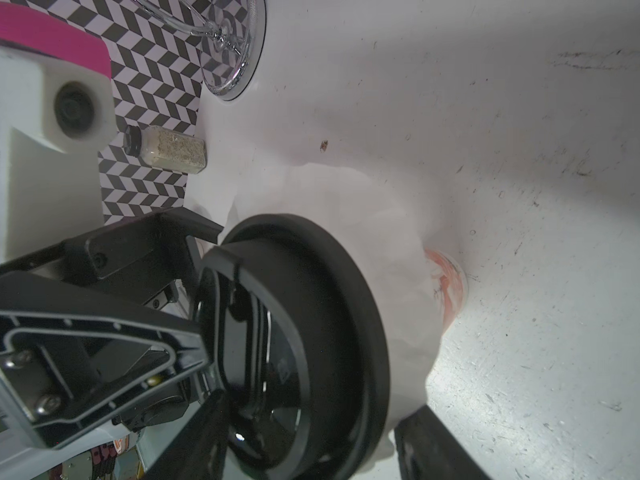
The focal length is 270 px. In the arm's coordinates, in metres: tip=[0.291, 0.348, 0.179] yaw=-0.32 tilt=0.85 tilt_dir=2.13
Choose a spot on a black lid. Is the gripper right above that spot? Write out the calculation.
Black lid: pixel (133, 135)
Where the gripper would land: (287, 398)
Error right in the image ~ -0.373 m
Error up in the image ~ 0.213 m
Image right, in the arm's axes = (cos(yaw), sin(yaw)) = (cos(-0.32), sin(-0.32)) = (0.949, -0.315)
Image up, in the arm's axes = (-sin(yaw), cos(yaw)) = (0.315, 0.949)
Move = error right * image right + error up * image up = -0.373 * (0.949, -0.315) + 0.213 * (0.315, 0.949) = (-0.287, 0.320) m
Goal = tip + move = (0.291, 0.348) + (-0.287, 0.320) = (0.004, 0.668) m
Length of the move = sqrt((-0.287)**2 + 0.320**2) = 0.430 m
Lined up (within 0.02 m)? 0.430 >= 0.02, so no
